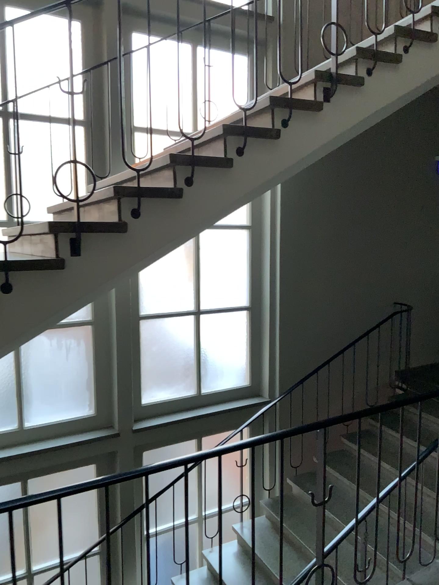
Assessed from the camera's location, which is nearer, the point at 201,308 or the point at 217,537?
the point at 217,537

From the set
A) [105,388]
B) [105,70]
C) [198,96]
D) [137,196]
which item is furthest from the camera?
[198,96]

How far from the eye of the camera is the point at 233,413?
4.90 metres

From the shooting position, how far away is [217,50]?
4.63 m

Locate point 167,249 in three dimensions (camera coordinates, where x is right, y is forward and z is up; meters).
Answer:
(-0.26, 2.47, 0.19)

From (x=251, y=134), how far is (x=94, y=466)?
313 centimetres

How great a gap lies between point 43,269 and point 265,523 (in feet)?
11.2

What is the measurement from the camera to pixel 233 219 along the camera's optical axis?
495 centimetres

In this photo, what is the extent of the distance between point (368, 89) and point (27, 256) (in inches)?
86.9

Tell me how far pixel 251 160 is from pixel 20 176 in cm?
197

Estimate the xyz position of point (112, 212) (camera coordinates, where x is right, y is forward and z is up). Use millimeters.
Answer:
(-501, 2289, 346)

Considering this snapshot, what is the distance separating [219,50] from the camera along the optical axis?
183 inches

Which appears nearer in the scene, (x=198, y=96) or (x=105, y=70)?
(x=105, y=70)

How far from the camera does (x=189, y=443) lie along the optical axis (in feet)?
15.6

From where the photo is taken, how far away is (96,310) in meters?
4.25

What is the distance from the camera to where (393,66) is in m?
3.03

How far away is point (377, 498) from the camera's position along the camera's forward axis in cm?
230

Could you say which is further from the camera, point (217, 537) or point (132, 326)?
point (132, 326)

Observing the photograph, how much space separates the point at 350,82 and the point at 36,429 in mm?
3544

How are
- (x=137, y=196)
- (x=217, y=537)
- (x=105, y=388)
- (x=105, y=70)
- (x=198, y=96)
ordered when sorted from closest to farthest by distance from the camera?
(x=217, y=537) → (x=137, y=196) → (x=105, y=70) → (x=105, y=388) → (x=198, y=96)

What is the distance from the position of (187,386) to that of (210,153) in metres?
2.93

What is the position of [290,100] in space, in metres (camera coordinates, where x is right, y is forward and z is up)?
(0.41, 2.78, 1.06)

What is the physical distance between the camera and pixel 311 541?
4078 mm
